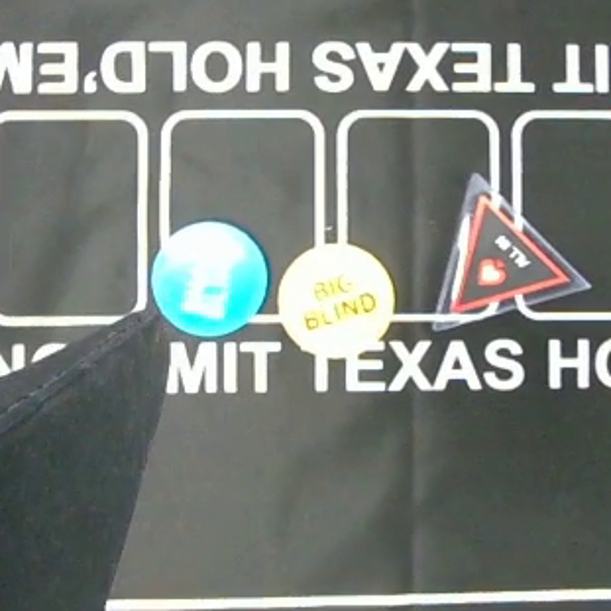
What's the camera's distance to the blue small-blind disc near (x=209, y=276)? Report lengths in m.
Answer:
0.341 m
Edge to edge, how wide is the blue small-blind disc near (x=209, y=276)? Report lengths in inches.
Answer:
2.0 in
